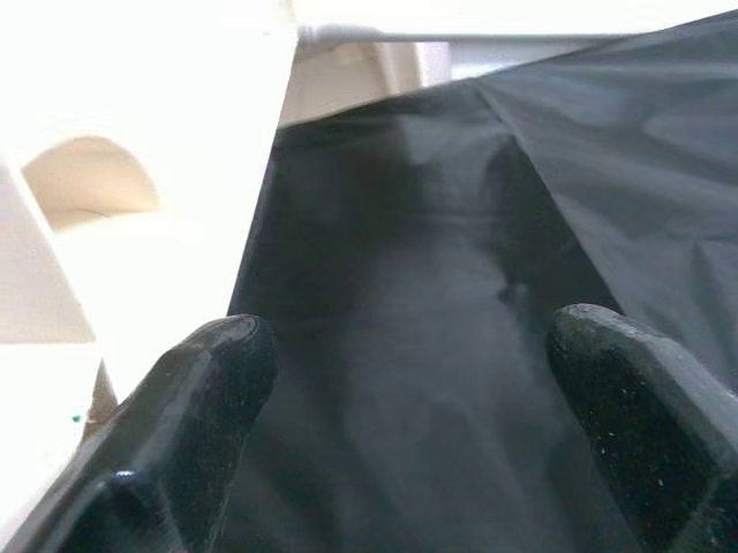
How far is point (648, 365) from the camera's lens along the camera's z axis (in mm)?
69

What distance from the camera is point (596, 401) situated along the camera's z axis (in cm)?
8.2

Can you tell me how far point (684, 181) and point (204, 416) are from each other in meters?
0.310

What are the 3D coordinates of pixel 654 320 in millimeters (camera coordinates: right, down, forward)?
(131, 22, 219)

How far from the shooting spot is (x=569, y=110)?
0.375 meters

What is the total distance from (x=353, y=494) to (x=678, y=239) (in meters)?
0.211

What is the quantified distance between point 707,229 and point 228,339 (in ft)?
0.870

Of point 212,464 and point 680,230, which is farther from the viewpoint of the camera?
point 680,230

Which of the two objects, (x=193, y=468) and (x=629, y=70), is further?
(x=629, y=70)

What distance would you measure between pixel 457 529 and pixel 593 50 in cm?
44.1

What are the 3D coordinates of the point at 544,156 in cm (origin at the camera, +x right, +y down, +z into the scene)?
(12.5, -8.5, 34.3)

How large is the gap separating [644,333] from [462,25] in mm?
476

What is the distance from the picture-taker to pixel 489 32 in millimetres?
476

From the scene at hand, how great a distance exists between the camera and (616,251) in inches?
10.21

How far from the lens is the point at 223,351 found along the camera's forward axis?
0.256ft

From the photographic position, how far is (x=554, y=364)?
9.8 centimetres

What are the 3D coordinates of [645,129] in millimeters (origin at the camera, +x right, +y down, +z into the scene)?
(191, -101, 331)

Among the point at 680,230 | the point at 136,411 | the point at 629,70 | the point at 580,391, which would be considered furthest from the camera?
the point at 629,70

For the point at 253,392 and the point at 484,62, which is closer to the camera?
the point at 253,392

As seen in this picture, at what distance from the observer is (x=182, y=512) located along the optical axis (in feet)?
0.205

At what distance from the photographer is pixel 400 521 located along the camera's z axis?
0.619 ft

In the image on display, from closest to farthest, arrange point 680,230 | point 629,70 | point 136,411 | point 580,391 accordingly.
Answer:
point 136,411 < point 580,391 < point 680,230 < point 629,70

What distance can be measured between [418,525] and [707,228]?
0.696 ft
